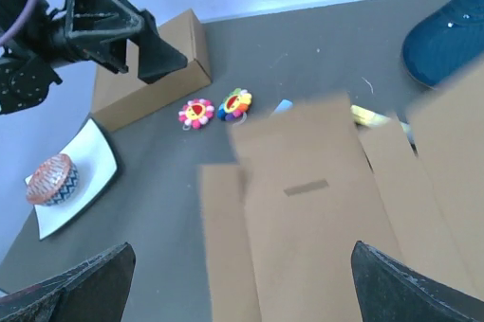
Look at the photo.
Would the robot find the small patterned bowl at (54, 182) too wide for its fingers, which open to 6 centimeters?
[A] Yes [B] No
A
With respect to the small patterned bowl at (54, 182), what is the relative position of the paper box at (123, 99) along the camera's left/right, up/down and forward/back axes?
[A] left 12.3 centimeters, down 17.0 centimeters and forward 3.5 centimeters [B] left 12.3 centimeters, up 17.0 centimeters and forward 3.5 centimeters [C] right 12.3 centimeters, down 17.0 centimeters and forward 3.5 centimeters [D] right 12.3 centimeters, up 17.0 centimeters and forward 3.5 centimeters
D
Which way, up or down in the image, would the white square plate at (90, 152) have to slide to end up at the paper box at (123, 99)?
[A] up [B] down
A
